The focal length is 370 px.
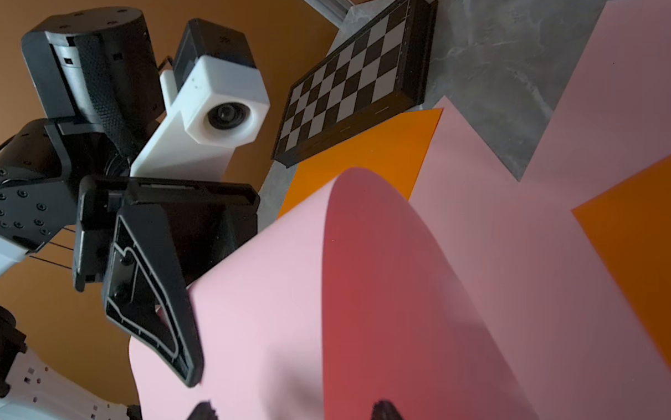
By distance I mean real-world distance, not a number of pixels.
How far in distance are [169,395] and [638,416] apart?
254 mm

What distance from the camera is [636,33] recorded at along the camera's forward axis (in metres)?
0.308

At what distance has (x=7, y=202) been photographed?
23.1 centimetres

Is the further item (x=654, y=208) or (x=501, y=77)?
(x=501, y=77)

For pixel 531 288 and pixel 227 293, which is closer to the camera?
pixel 227 293

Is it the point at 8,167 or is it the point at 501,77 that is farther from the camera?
the point at 501,77

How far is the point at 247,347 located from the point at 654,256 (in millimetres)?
253

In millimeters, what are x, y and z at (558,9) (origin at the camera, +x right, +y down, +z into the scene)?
(202, -173, 370)

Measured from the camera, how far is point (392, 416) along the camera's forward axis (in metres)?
0.087

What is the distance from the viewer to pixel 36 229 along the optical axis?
0.819 ft

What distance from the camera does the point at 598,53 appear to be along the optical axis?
1.068ft

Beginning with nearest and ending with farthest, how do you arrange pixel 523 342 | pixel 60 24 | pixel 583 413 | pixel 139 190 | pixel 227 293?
pixel 227 293 → pixel 139 190 → pixel 60 24 → pixel 583 413 → pixel 523 342

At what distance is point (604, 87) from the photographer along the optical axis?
1.021ft

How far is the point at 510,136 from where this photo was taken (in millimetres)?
359

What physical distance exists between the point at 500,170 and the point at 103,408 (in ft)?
1.899

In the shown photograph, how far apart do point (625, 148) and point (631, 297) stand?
0.098m

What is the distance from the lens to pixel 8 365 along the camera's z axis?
381 mm

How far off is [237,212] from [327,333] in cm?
12.0

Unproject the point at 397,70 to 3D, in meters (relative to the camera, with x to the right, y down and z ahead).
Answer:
(0.073, -0.161, 0.471)

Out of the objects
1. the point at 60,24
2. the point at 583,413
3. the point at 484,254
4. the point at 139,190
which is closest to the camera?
the point at 139,190

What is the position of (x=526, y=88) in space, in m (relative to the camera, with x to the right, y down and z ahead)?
(0.173, -0.104, 0.366)

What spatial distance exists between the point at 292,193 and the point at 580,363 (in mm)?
477

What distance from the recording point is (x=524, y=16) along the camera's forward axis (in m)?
0.397
